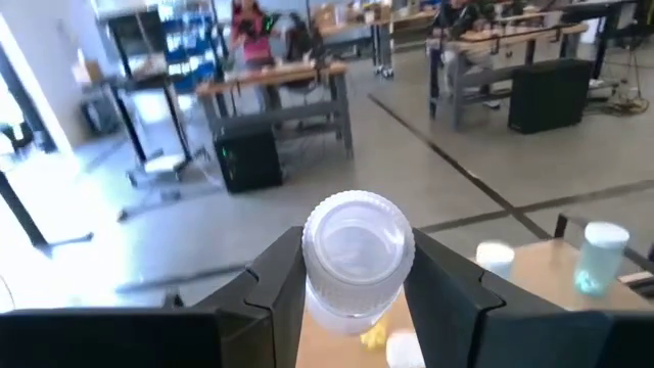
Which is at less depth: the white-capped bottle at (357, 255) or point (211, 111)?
white-capped bottle at (357, 255)

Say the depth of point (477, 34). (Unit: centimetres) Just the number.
304

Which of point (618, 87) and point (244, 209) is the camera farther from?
point (618, 87)

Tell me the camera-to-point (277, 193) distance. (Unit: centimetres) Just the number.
269

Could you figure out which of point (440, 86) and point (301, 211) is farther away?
point (440, 86)

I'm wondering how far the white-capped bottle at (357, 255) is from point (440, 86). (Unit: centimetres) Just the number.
383

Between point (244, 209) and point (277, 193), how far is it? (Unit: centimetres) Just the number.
30

